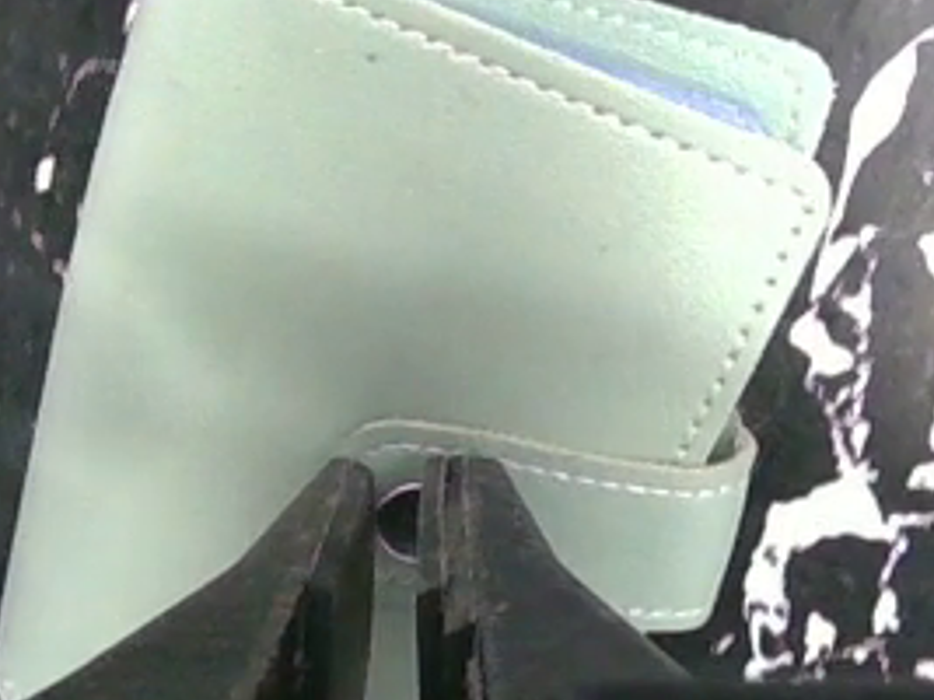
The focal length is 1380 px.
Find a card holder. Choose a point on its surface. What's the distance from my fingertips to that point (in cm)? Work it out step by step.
Where the fingertips would meet: pixel (396, 483), depth ≈ 14.9 cm
Card holder: pixel (435, 201), depth ≈ 14.3 cm
Ahead = object depth − fingertip depth = 14.3 − 14.9 = -0.6 cm
Right of the fingertips ≈ 0.4 cm
Down from the fingertips ≈ -3.0 cm
Total distance = √(ahead² + right² + down²) = √((-0.6)² + 0.4² + (-3.0)²) = 3.1 cm
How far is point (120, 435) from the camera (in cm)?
16.5
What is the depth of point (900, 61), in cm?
14.5
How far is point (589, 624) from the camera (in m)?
0.094
